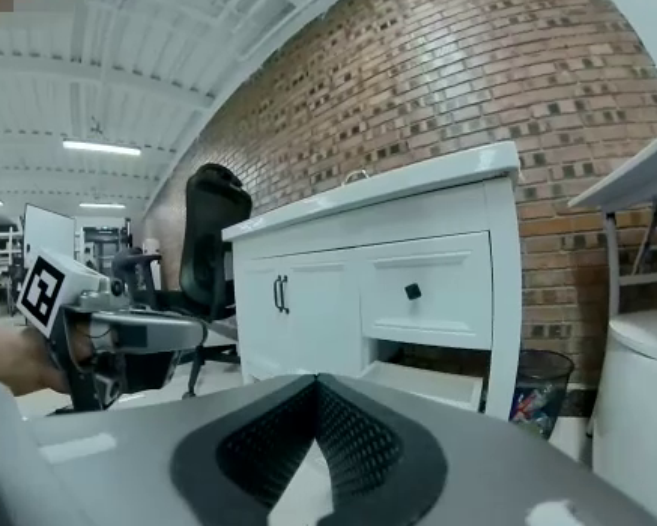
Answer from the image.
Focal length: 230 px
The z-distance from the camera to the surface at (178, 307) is 969 mm.
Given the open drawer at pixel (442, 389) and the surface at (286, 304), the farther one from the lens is the surface at (286, 304).
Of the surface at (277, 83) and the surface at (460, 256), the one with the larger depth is the surface at (277, 83).
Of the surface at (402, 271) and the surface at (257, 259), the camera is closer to the surface at (402, 271).
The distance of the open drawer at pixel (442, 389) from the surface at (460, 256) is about 291 mm.
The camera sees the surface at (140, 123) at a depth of 2505 mm.
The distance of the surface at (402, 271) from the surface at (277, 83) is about 1749 mm.
